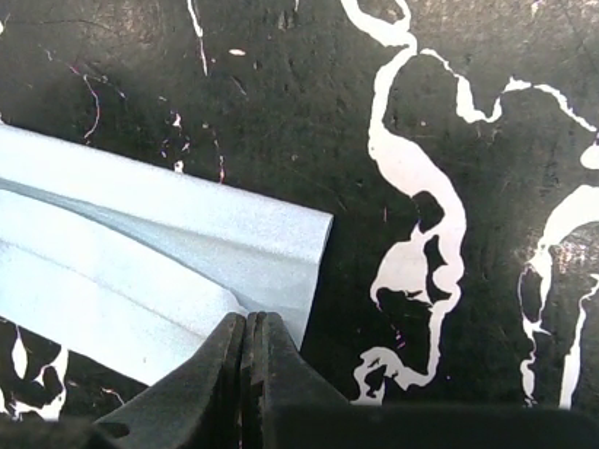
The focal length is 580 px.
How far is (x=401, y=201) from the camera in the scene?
0.486ft

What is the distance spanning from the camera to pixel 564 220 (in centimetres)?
13.8

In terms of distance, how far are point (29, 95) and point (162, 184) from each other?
53 mm

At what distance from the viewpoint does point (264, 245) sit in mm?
159

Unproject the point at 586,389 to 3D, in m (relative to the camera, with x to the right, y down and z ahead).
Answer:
(0.072, 0.041, 0.143)

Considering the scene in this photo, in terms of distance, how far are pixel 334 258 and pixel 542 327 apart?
0.055 m

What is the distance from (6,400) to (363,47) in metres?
0.175

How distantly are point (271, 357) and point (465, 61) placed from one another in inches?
3.27

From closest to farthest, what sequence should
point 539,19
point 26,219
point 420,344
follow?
point 539,19
point 420,344
point 26,219

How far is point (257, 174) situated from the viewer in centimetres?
15.8

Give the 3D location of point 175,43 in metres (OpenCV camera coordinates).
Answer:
(-0.034, -0.049, 0.158)

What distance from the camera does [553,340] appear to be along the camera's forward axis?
143 millimetres

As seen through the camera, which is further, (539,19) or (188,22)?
(188,22)

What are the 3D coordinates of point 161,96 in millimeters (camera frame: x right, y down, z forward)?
(-39, -36, 163)

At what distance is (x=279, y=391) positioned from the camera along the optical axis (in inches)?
3.50

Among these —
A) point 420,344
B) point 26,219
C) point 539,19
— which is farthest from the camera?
point 26,219

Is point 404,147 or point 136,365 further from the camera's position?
point 136,365

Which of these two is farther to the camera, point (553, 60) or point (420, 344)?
point (420, 344)

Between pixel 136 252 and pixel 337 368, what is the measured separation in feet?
0.227

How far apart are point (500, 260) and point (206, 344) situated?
0.076 metres

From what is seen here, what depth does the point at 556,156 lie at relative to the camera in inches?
5.35

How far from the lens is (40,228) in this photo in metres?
0.180

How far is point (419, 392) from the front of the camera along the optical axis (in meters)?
0.156
